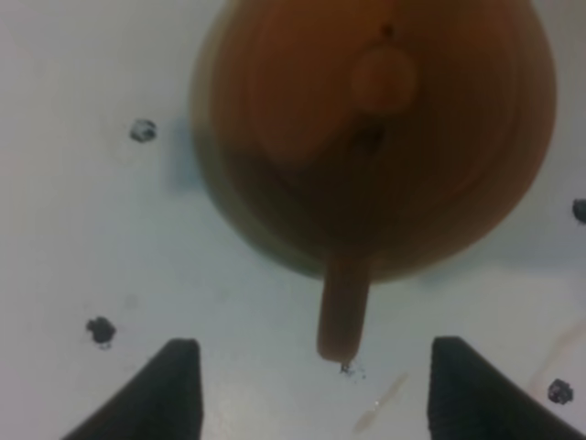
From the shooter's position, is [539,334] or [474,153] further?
[539,334]

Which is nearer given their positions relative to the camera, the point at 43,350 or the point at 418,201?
the point at 418,201

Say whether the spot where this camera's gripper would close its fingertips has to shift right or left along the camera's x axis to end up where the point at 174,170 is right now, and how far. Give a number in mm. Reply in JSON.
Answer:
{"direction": "left", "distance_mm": 43}

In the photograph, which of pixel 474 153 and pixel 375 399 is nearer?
pixel 474 153

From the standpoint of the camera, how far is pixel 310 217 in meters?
0.130

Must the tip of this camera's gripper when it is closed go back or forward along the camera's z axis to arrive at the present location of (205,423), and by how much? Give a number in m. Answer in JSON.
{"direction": "back", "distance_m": 0.036}

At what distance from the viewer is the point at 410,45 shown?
0.378 feet

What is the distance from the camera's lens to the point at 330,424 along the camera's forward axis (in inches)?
7.68

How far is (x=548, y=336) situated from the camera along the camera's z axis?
0.190 m

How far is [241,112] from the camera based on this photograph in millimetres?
131

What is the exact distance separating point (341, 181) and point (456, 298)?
0.291 feet

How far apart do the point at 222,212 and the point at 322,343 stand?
0.225ft

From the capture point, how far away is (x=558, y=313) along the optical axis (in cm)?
19.0

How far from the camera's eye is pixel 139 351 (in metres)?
0.193

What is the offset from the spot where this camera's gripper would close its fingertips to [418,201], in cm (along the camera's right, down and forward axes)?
(2.5, -3.4, 0.4)

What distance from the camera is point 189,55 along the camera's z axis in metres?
0.185

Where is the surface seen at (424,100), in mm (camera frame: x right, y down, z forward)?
(27, -25, 116)

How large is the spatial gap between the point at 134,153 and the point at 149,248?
0.107 feet

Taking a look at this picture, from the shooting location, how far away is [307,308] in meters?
0.192

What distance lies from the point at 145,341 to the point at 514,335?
126mm

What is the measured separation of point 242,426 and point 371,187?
0.112 meters

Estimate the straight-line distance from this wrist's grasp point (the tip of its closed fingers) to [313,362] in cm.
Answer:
7.6

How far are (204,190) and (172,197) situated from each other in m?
0.011

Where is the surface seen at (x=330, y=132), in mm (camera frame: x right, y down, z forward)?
(8, -19, 120)

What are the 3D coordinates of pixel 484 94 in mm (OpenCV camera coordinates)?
(40, -27, 119)
